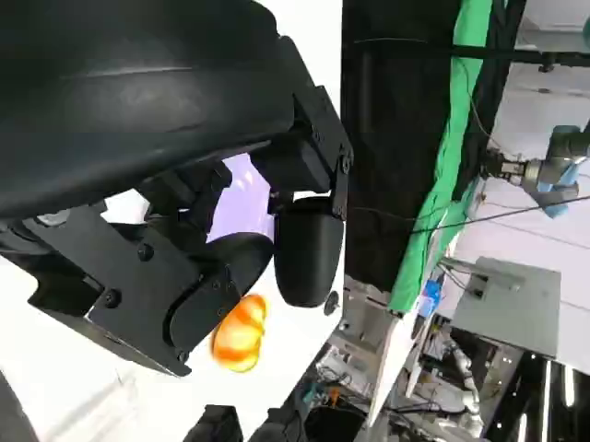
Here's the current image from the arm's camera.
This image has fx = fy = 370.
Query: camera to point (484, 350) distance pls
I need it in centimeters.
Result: 227.9cm
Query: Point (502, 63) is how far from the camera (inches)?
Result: 42.8in
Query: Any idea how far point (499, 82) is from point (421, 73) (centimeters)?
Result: 44.7cm
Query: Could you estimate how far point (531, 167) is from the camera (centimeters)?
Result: 117.5cm
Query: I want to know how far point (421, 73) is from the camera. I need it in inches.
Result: 33.0in
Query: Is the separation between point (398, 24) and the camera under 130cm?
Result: yep
